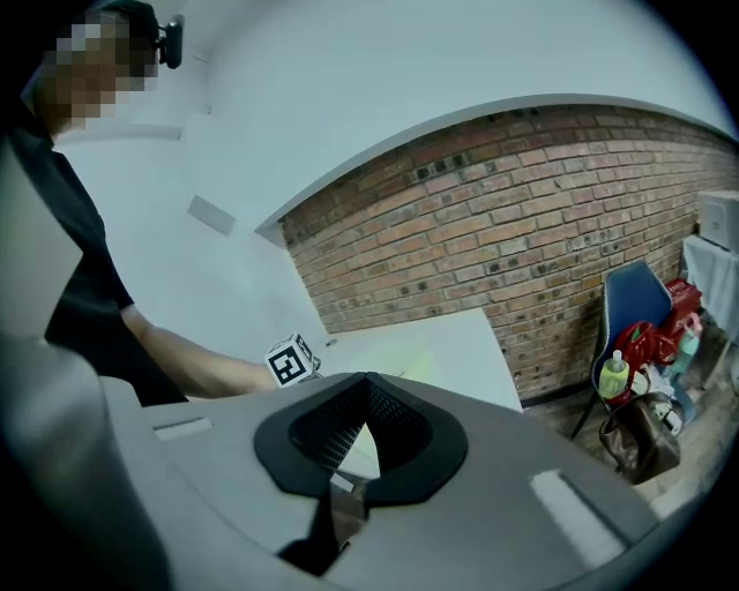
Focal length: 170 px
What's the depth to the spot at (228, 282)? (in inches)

26.8 inches

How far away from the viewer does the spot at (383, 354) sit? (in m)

0.613 metres

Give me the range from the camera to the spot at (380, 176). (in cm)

58.7 centimetres

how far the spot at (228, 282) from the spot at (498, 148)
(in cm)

122.3 centimetres

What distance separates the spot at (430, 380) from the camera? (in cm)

42.6 centimetres

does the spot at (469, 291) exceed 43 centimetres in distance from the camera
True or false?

True

